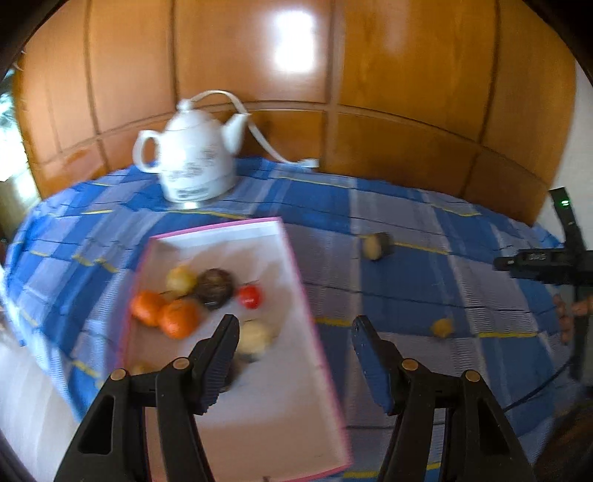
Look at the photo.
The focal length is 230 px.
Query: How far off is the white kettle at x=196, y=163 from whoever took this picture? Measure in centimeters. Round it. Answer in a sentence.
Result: Along the camera's viewing axis, the white kettle at x=196, y=163 is 34 centimeters out.
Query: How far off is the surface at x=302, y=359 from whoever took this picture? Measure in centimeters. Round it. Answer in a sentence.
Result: Along the camera's viewing axis, the surface at x=302, y=359 is 20 centimeters out.
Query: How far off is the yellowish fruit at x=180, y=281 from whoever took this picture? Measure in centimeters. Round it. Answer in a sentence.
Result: Along the camera's viewing axis, the yellowish fruit at x=180, y=281 is 23 centimeters out.
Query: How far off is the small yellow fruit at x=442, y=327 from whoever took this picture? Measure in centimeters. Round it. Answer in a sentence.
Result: Along the camera's viewing axis, the small yellow fruit at x=442, y=327 is 21 centimeters out.
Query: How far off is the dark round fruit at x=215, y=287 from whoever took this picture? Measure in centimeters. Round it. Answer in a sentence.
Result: Along the camera's viewing axis, the dark round fruit at x=215, y=287 is 23 centimeters out.
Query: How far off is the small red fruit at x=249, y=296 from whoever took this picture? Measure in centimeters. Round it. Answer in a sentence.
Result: Along the camera's viewing axis, the small red fruit at x=249, y=296 is 23 centimeters out.
